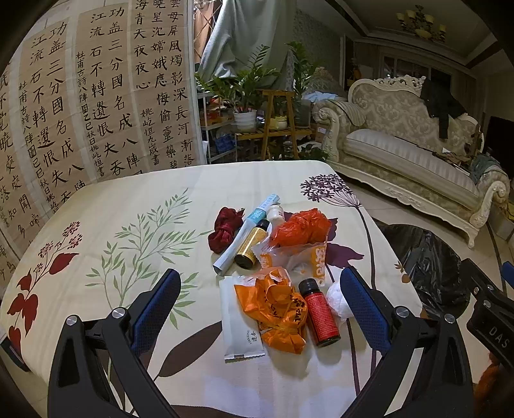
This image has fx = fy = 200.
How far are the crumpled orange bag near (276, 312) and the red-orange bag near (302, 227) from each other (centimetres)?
10
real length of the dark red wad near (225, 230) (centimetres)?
7
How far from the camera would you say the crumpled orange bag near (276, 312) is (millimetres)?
157
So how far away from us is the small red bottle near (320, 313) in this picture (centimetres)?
16
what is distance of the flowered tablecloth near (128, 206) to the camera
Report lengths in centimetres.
34
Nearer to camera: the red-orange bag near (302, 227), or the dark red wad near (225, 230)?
red-orange bag
